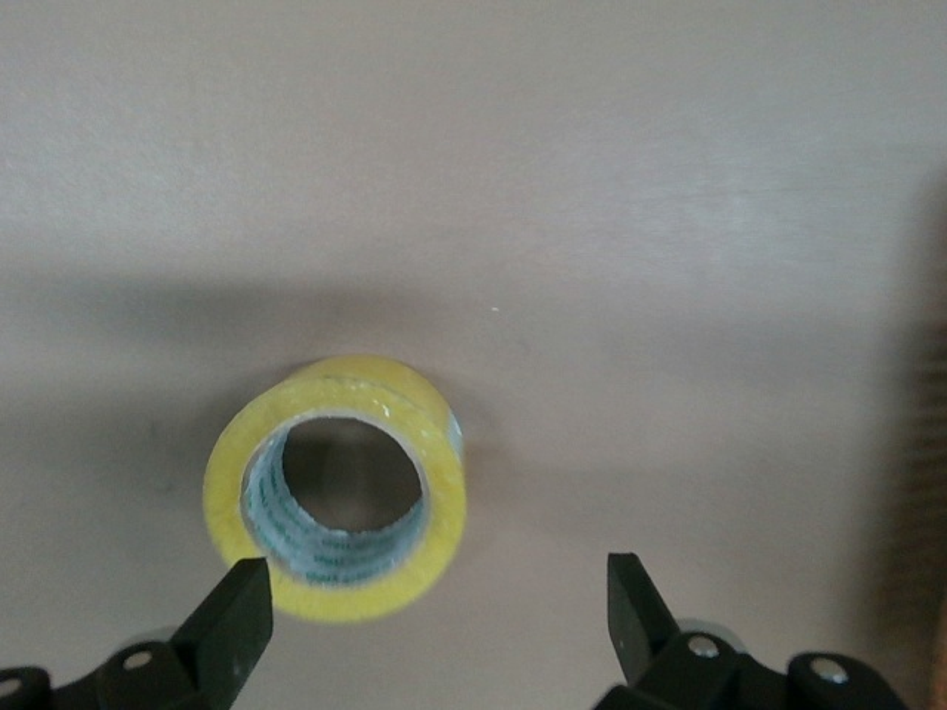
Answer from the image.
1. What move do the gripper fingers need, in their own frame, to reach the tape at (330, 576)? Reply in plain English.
About 5.3 centimetres to the left, 4.8 centimetres down and 8.5 centimetres forward.
